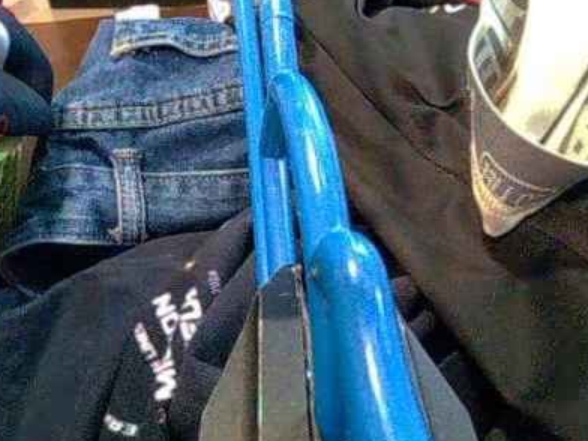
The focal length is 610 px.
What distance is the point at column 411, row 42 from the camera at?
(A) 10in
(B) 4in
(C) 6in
A
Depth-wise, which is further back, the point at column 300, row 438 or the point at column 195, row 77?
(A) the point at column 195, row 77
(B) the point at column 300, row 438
A
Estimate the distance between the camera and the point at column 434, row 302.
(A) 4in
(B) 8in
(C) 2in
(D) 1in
B
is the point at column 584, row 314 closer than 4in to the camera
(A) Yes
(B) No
B
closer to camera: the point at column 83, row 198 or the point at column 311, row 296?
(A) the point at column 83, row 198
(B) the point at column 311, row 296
B
